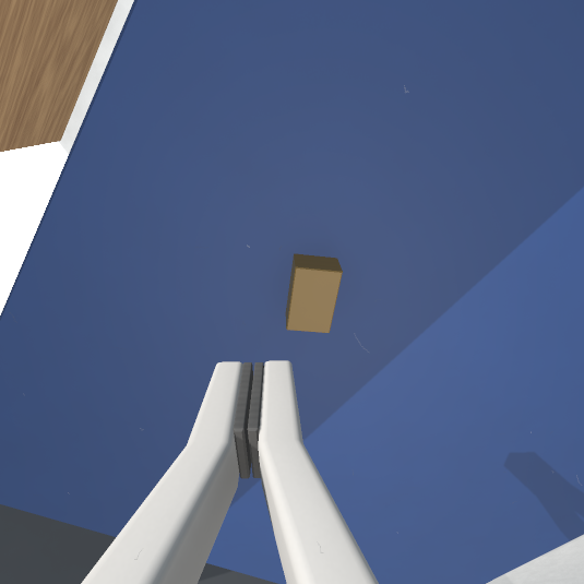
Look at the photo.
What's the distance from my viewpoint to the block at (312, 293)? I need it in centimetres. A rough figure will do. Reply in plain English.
The block at (312, 293) lies at roughly 21 cm from the camera.

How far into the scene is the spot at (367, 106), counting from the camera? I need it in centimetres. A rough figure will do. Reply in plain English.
The distance from the camera to the spot at (367, 106) comes out to 18 cm.

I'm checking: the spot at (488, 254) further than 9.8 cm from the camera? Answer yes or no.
yes

